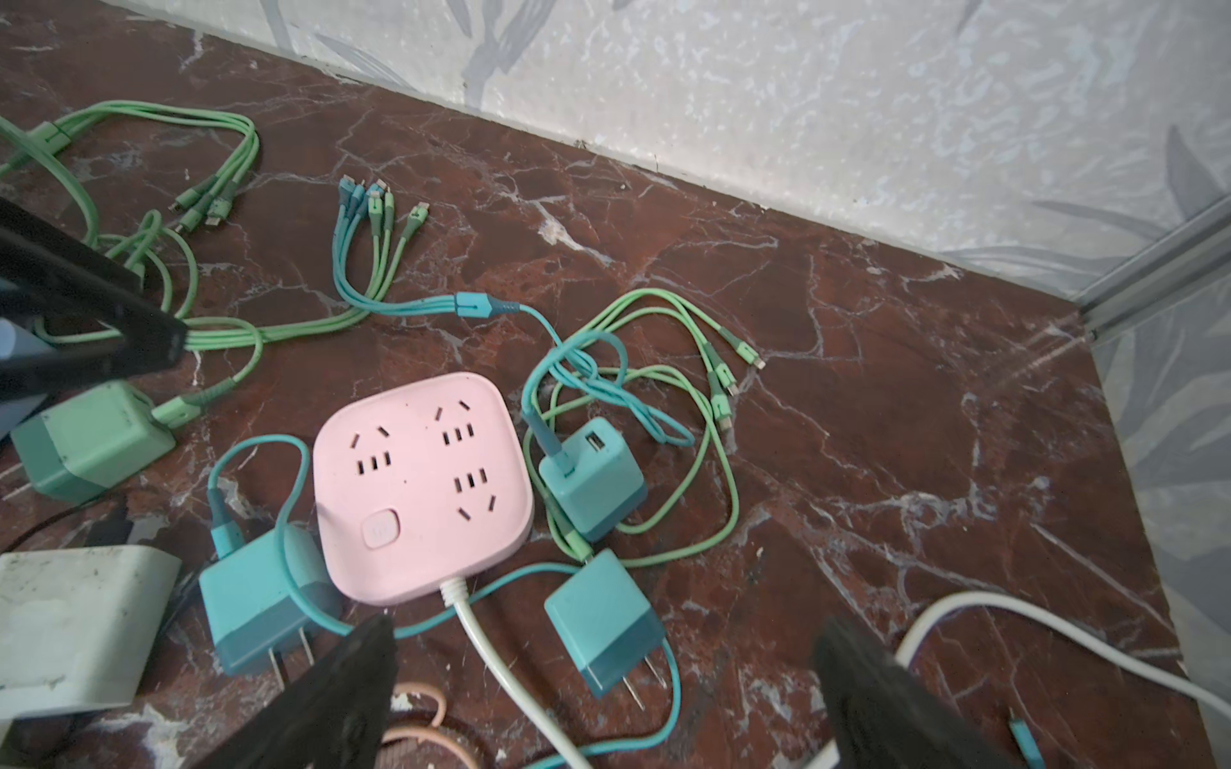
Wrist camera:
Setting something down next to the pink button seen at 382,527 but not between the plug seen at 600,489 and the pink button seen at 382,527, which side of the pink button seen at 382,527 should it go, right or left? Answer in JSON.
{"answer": "left"}

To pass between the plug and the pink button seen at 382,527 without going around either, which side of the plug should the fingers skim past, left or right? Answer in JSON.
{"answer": "left"}

